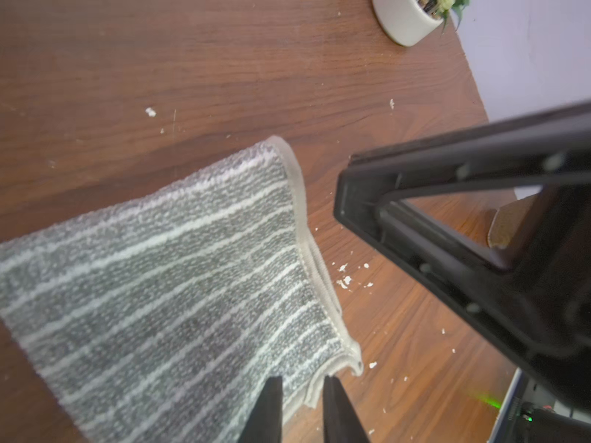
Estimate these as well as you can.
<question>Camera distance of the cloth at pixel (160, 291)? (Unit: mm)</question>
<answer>114 mm</answer>
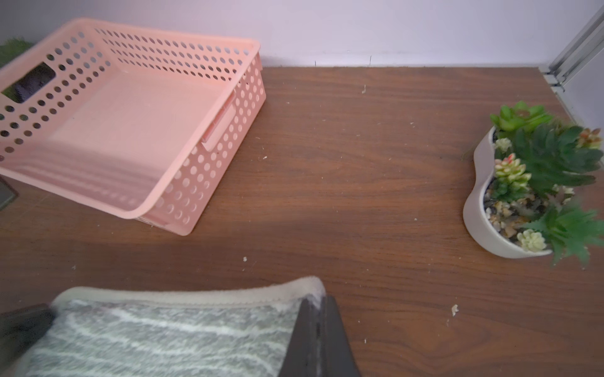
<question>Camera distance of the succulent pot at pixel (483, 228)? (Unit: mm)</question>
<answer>217 mm</answer>
